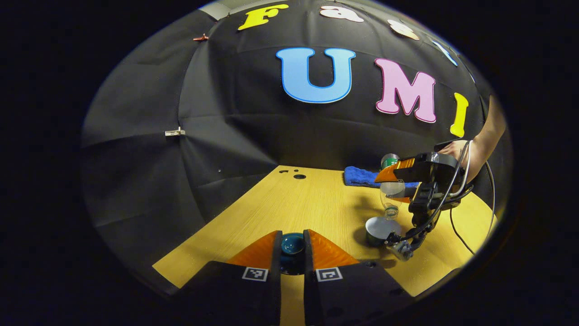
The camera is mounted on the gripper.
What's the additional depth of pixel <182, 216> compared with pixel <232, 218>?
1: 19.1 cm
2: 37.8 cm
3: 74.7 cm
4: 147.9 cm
1: 19.1 cm
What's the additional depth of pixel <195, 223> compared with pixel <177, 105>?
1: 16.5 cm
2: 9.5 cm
2: 9.5 cm
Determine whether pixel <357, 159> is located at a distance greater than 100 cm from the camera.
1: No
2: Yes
1: No
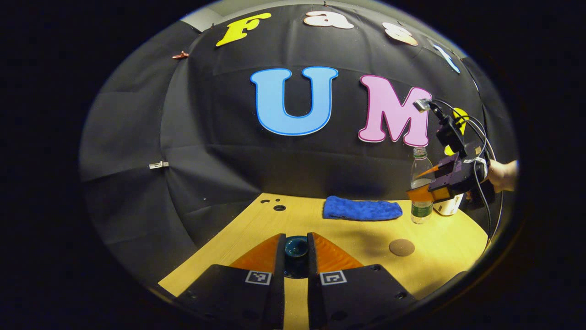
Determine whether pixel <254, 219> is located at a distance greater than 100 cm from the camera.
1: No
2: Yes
1: No
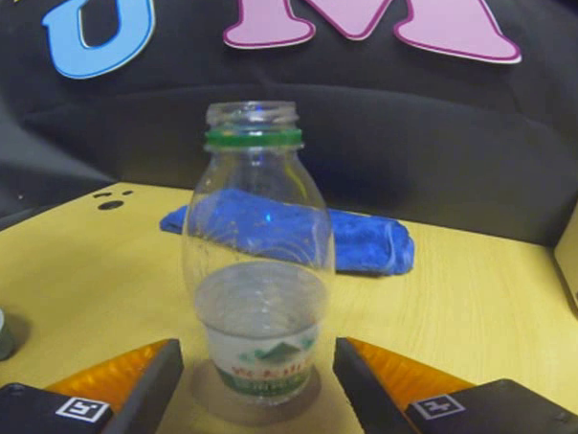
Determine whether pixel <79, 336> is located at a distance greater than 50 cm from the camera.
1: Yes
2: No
2: No
